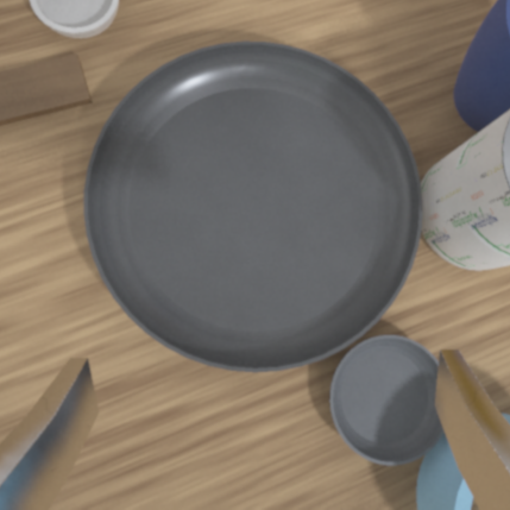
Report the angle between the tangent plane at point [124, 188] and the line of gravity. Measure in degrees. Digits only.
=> 63
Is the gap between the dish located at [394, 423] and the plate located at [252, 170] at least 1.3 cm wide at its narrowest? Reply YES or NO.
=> NO
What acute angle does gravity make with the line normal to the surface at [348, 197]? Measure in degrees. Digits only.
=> 0
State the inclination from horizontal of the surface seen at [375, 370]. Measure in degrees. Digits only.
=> 0
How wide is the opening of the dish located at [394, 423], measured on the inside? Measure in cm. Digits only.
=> 6.5
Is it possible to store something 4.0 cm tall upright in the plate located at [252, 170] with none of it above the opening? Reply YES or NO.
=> NO
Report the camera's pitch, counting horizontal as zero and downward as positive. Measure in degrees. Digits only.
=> 82
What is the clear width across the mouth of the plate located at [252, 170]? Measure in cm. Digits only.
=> 18.2
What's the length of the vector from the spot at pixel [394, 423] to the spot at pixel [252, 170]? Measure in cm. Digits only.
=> 16.6
